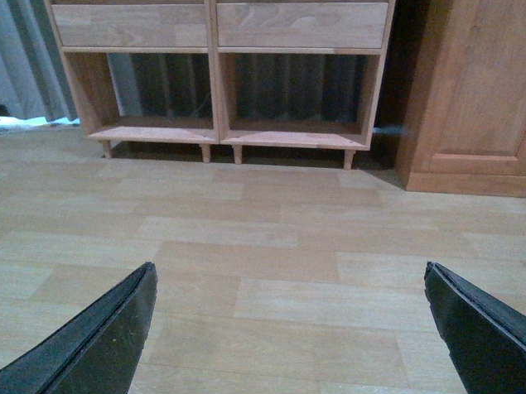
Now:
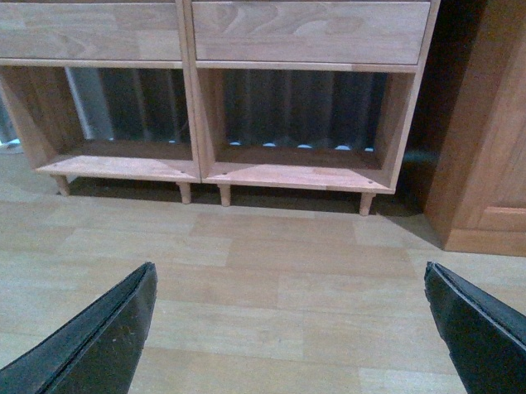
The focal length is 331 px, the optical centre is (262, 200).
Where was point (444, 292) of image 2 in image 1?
on the gripper
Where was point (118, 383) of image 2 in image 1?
on the gripper
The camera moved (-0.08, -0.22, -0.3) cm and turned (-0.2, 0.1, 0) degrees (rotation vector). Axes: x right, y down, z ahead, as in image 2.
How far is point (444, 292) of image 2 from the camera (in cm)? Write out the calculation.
In image 1: it moves with the camera, so can't triangulate
Depth by eye ≈ 9.1 cm
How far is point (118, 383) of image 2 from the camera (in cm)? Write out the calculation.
In image 1: it moves with the camera, so can't triangulate
Depth by eye ≈ 8.0 cm
